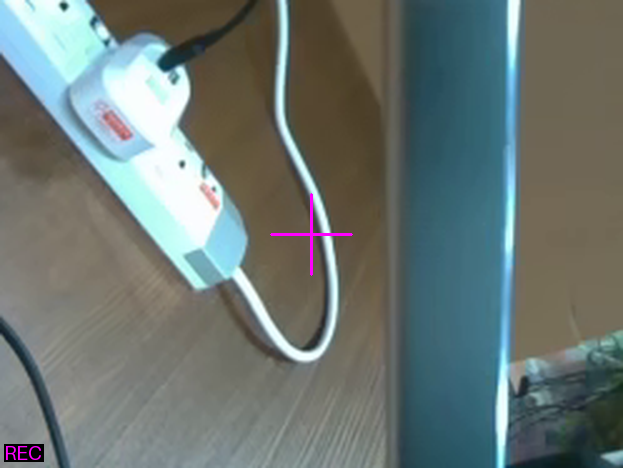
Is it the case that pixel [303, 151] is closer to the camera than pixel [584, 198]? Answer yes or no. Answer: yes
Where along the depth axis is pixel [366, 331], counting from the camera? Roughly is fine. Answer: 70 centimetres
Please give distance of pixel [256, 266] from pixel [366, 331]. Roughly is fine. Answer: 16 centimetres
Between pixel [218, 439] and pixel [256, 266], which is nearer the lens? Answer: pixel [218, 439]
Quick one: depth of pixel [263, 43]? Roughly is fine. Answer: 70 centimetres
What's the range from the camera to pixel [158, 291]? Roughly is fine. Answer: 49 centimetres
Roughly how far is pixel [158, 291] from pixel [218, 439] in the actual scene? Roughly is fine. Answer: 9 centimetres
